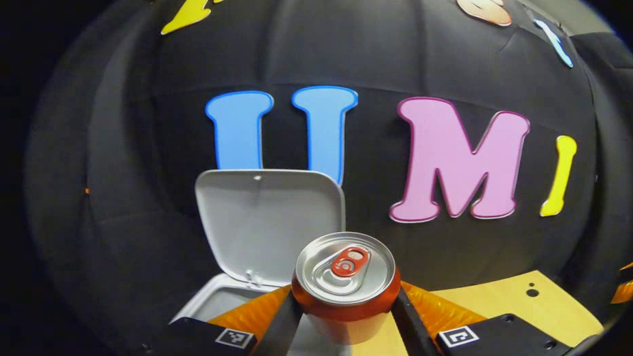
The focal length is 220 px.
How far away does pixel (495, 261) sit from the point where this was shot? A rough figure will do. 455mm
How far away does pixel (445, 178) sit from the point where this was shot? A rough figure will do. 416mm
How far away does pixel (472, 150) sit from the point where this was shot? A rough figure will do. 387mm
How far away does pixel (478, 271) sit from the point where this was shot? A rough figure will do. 483mm
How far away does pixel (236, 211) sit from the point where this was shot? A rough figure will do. 258mm
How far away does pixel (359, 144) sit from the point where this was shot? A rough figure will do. 429mm
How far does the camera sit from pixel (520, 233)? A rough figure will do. 407mm
